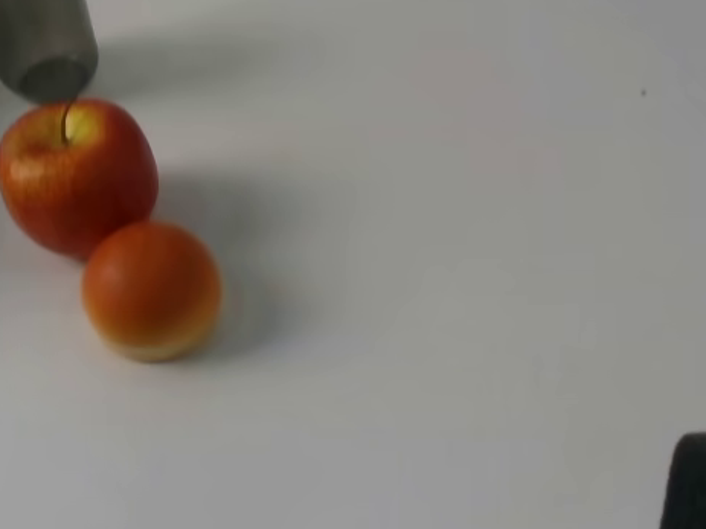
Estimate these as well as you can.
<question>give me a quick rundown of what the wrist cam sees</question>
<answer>A mostly bare, pale surface with a few items grouped on the left. There's a red and yellow apple with a stem, a round orange-brown object that's paler at the bottom touching it, and part of a grey metallic-looking item at the top left. A dark shape also pokes in at the bottom right edge.</answer>
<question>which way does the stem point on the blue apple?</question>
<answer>The apple is red and yellow, not blue; its stem points up.</answer>
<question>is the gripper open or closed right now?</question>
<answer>Can't tell, not enough of the gripper is in view.</answer>
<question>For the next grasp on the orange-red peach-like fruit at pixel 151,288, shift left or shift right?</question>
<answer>left</answer>
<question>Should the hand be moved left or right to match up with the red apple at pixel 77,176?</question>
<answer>left</answer>
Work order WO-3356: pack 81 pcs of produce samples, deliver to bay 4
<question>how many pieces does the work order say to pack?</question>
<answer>81 pcs</answer>
